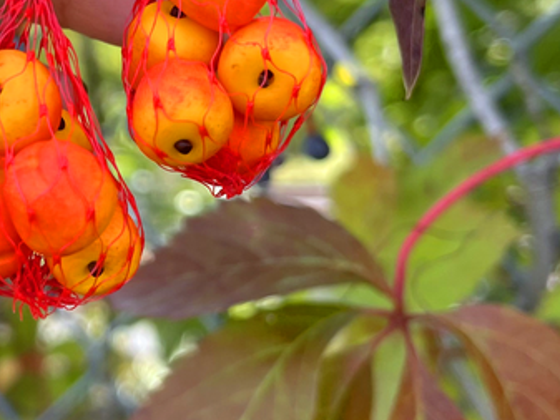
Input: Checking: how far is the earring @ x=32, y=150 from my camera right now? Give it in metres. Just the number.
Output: 0.167
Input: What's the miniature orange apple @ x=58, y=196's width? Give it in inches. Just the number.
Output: 0.6
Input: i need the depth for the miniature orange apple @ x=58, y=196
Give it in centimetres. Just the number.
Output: 16.4
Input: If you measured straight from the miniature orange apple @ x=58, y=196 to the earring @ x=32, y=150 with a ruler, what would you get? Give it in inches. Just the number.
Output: 0.3
